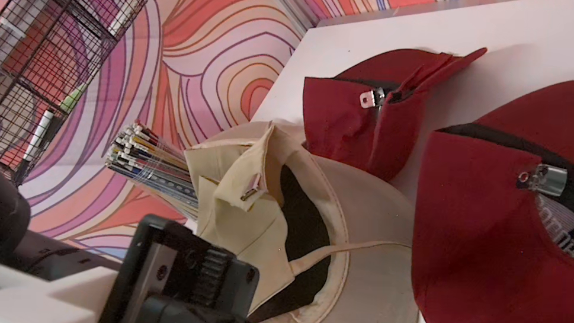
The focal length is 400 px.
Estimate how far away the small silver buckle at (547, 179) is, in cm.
31.3
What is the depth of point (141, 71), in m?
0.713
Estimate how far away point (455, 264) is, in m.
0.308
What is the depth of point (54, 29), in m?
0.600
